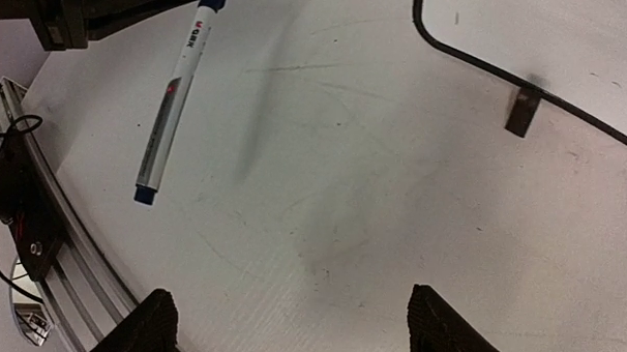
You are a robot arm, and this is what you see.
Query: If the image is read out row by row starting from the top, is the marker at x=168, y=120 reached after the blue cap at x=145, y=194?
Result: No.
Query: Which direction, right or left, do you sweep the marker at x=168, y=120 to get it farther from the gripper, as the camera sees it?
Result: Left.
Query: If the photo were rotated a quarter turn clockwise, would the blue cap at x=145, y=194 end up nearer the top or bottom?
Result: Top.
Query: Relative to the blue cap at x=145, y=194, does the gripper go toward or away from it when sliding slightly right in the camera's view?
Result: Away from.
